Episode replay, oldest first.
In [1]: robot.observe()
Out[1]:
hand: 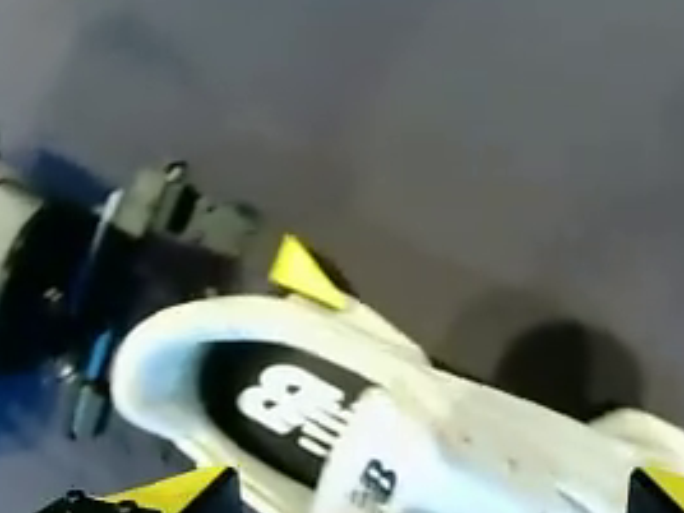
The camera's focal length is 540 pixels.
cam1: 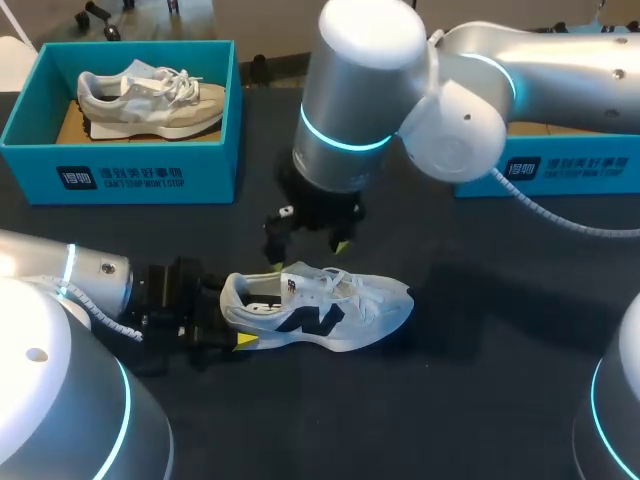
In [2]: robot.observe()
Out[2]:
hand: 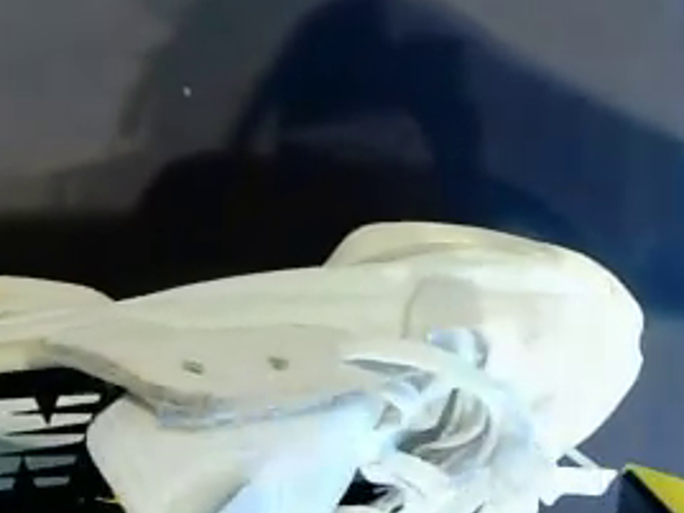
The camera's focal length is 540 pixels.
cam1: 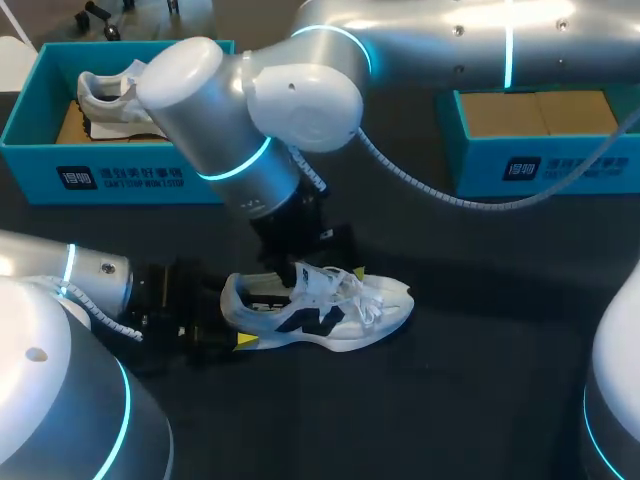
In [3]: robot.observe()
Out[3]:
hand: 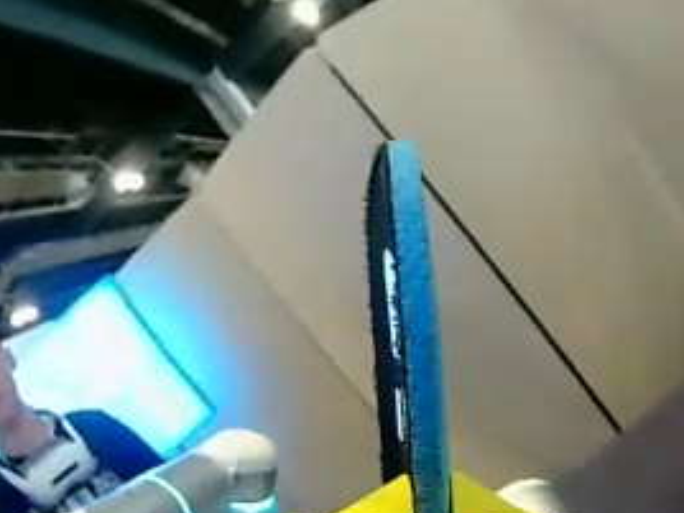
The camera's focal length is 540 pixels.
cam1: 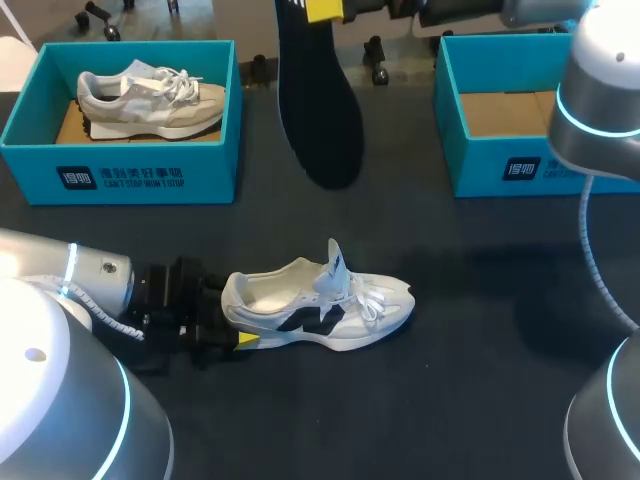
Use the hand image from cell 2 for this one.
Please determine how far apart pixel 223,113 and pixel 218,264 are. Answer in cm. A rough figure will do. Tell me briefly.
About 6cm.
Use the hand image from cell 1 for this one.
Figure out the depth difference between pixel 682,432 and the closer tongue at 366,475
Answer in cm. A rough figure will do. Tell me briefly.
My estimate is 4cm.
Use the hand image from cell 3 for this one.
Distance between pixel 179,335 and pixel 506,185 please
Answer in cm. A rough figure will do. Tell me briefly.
It comes to 136cm.
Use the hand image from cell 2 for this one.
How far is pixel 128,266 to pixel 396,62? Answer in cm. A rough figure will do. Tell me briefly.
They're about 13cm apart.
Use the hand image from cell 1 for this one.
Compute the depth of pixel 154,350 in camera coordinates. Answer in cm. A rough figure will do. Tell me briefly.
Looks like 17cm.
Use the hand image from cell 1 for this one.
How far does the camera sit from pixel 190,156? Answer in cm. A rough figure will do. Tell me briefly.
That's 32cm.
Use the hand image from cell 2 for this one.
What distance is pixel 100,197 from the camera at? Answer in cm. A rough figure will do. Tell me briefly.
18cm.
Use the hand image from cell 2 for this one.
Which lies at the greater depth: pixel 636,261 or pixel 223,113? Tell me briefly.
Looks like pixel 636,261.
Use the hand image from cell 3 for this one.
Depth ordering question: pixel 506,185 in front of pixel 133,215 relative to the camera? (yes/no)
yes
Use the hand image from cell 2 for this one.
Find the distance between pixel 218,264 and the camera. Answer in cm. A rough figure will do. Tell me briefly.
Looks like 20cm.
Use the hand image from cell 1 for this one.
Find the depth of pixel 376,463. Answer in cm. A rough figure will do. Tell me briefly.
It's about 15cm away.
